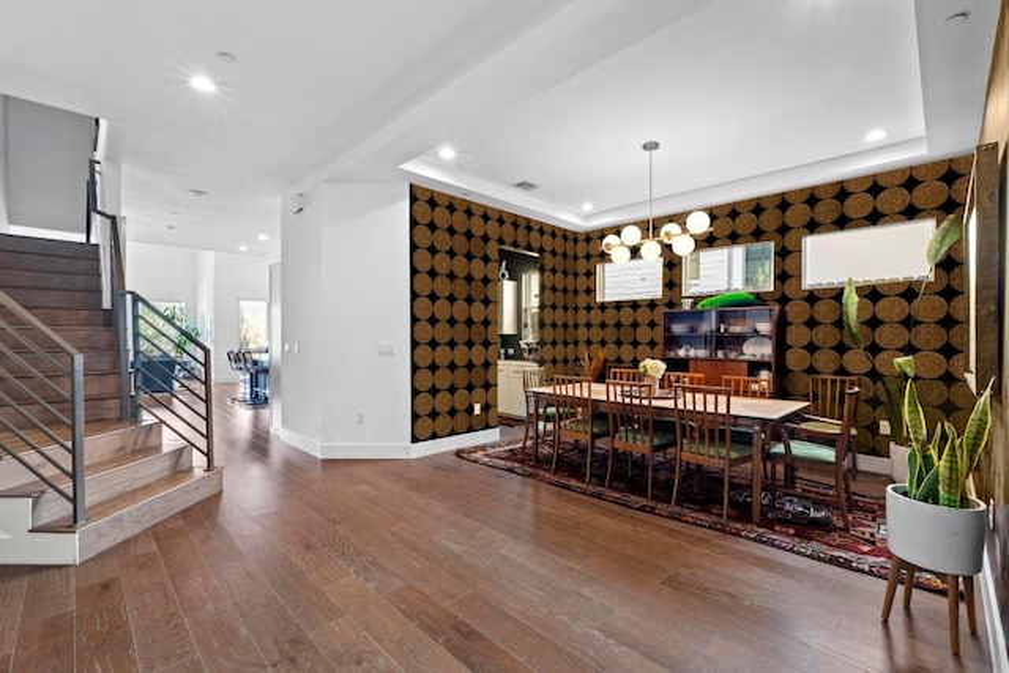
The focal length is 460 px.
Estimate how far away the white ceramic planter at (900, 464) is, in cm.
387.1
